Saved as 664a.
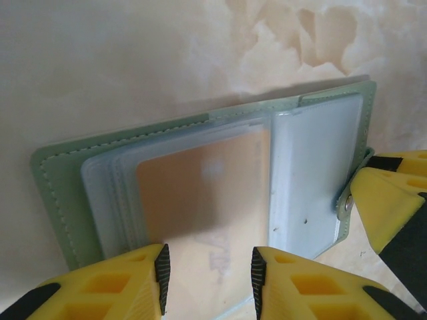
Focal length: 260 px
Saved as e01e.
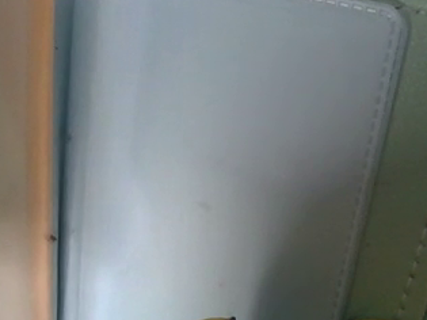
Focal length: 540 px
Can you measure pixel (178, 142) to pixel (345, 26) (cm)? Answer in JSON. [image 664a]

{"answer_cm": 9.6}

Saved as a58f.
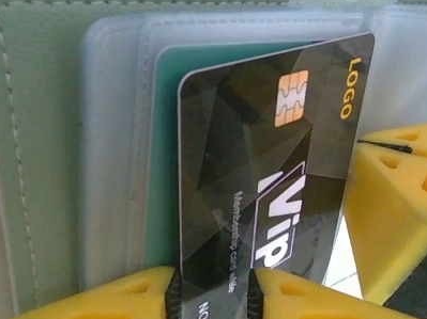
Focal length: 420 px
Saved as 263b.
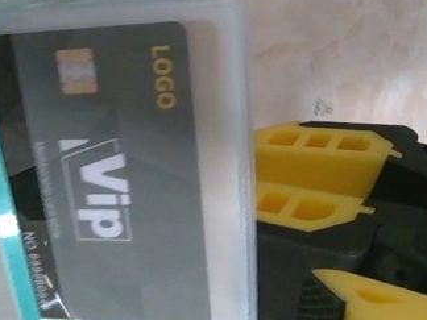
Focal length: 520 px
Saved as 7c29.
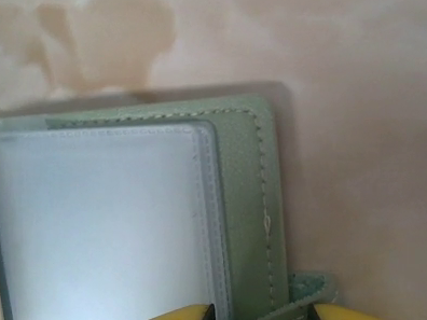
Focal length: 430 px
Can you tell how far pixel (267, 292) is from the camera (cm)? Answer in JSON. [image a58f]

{"answer_cm": 7.9}

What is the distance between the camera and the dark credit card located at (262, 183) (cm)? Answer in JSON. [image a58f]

{"answer_cm": 9.2}

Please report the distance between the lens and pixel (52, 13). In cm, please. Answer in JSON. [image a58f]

{"answer_cm": 6.2}

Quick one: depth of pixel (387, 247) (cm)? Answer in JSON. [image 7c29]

{"answer_cm": 8.8}

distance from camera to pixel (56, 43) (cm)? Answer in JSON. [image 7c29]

{"answer_cm": 11.4}

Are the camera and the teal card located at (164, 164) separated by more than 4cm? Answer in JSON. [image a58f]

{"answer": true}

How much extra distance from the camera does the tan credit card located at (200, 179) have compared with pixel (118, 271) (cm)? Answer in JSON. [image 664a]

{"answer_cm": 3.1}

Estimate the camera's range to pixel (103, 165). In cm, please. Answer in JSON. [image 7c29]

{"answer_cm": 10.8}

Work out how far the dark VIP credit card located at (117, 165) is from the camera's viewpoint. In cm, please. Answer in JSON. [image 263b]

{"answer_cm": 12.5}

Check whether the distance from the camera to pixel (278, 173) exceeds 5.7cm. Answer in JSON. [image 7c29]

{"answer": true}

